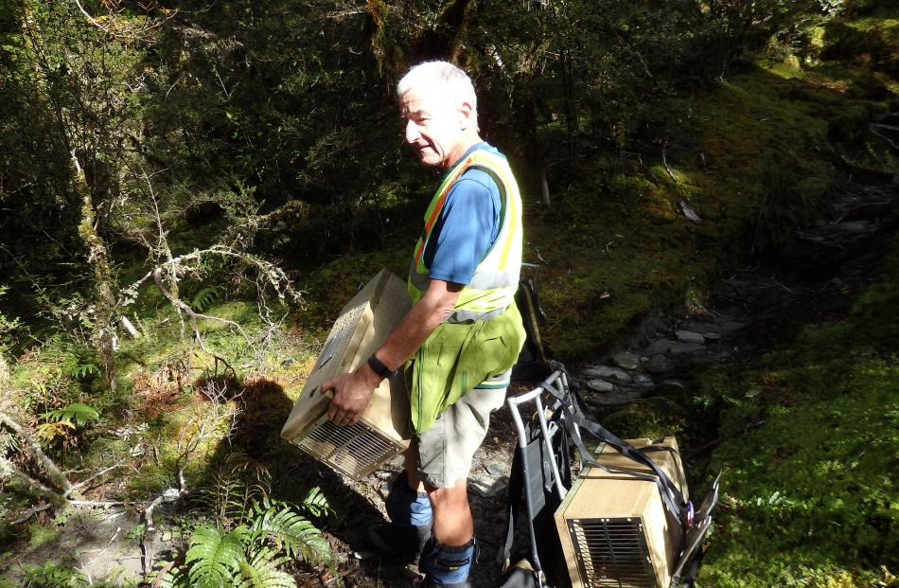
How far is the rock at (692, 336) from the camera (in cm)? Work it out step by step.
Endpoints: (674, 334), (705, 338)
Actual span ≈ 34.1 cm
Span in the image = √((705 - 674)² + (338 - 334)²) = 31 px
Focal length ≈ 570 px
Depth = focal length · actual span / span in the image = 570 · 34.1 / 31 = 627.0 cm
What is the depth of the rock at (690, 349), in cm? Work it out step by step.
Endpoints: (669, 350), (705, 347)
Actual span ≈ 38.9 cm
Span in the image = √((705 - 669)² + (350 - 347)²) = 36 px
Depth = focal length · actual span / span in the image = 570 · 38.9 / 36 = 615.9 cm
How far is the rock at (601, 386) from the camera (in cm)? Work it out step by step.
Endpoints: (586, 383), (613, 388)
Actual span ≈ 27.4 cm
Span in the image = √((613 - 586)² + (388 - 383)²) = 27 px
Depth = focal length · actual span / span in the image = 570 · 27.4 / 27 = 578.4 cm
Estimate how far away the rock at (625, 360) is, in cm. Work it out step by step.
Endpoints: (613, 356), (639, 365)
Actual span ≈ 29.5 cm
Span in the image = √((639 - 613)² + (365 - 356)²) = 28 px
Depth = focal length · actual span / span in the image = 570 · 29.5 / 28 = 600.5 cm
